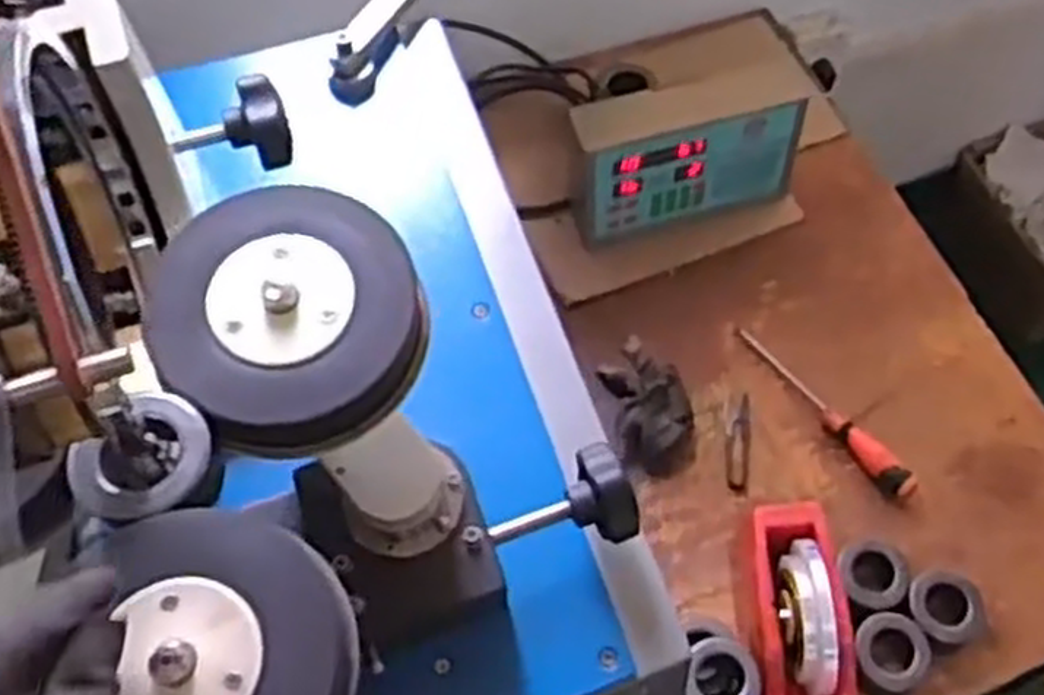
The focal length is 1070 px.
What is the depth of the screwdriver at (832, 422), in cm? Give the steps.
Edges: (741, 327), (910, 495)
Actual span parallel to the image plane ~ 22.5 cm
Span in the image = sqrt((910 - 741)**2 + (495 - 327)**2) = 238 px
Depth = focal length * actual span / span in the image = 1070 * 22.5 / 238 = 101.2 cm
